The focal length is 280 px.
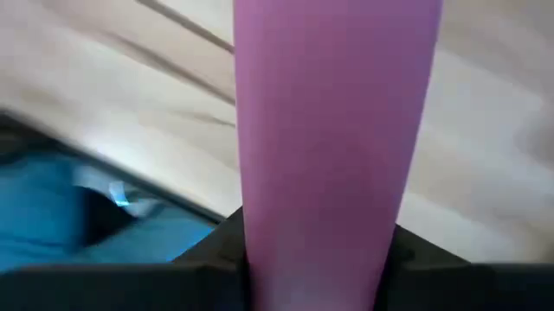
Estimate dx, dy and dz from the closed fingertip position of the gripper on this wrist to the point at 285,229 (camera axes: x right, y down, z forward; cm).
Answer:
(-0.9, -0.3, -5.1)

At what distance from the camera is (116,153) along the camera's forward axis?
243 millimetres

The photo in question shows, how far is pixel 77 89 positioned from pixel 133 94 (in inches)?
2.01

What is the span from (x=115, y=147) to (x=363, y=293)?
240 mm

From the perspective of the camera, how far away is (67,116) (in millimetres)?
237

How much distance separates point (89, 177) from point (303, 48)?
282mm

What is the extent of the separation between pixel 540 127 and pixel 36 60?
14.14 inches

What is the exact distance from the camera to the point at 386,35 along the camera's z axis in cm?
4.4

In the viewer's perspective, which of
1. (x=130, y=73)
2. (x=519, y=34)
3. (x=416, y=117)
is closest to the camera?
(x=416, y=117)

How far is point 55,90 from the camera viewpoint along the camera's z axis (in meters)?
0.23

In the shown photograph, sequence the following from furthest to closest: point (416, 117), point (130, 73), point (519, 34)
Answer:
1. point (130, 73)
2. point (519, 34)
3. point (416, 117)

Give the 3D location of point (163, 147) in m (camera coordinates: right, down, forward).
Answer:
(-0.093, -0.008, 0.230)

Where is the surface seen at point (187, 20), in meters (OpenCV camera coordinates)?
(-0.058, -0.090, 0.183)

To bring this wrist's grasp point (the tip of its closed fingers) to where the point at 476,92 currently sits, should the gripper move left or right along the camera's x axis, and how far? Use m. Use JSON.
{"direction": "right", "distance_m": 0.110}

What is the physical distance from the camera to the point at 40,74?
0.23 metres

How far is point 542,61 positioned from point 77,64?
1.010 feet

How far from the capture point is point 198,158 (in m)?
0.23

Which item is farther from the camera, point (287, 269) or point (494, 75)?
point (494, 75)

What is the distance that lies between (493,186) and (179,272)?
223mm

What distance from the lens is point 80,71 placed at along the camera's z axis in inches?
8.48

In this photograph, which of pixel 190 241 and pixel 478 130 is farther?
pixel 190 241

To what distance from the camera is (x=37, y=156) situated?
25.1cm

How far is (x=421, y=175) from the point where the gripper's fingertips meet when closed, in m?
0.13

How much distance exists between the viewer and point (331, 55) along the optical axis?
45mm

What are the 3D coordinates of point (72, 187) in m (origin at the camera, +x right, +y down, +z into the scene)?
(-0.192, 0.030, 0.261)

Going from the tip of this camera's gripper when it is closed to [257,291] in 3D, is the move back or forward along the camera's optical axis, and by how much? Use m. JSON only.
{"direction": "back", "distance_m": 0.043}
